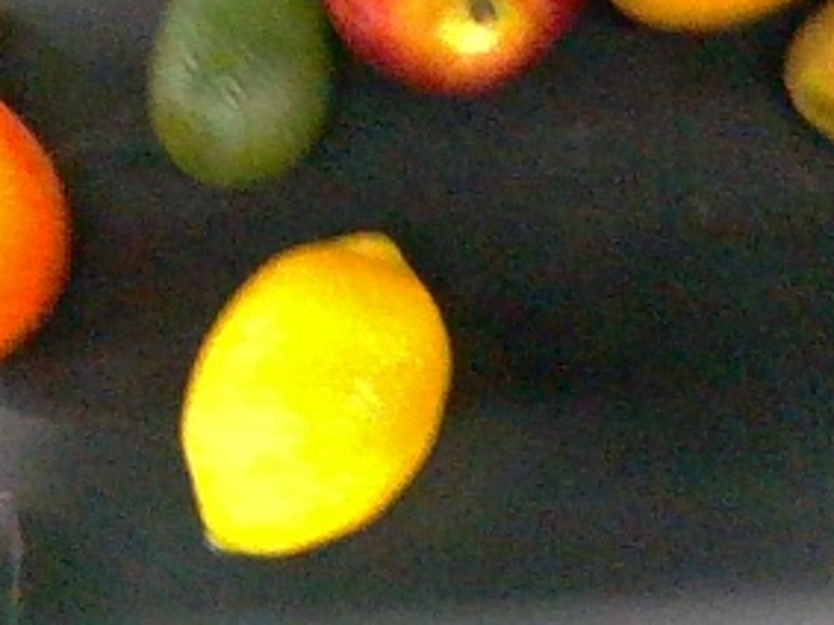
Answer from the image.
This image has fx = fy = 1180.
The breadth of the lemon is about 7 centimeters.
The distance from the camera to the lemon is 30 centimeters.
